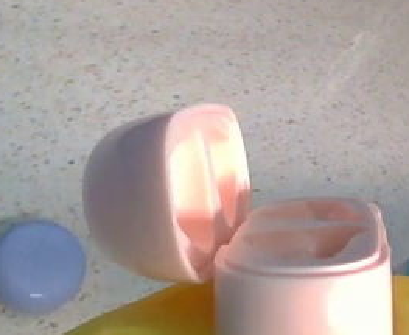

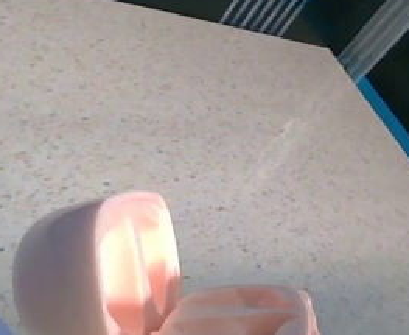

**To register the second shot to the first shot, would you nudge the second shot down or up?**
up

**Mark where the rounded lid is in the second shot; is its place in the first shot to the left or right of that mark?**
right

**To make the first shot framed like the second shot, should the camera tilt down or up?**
up

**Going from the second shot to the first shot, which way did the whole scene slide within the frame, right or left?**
right

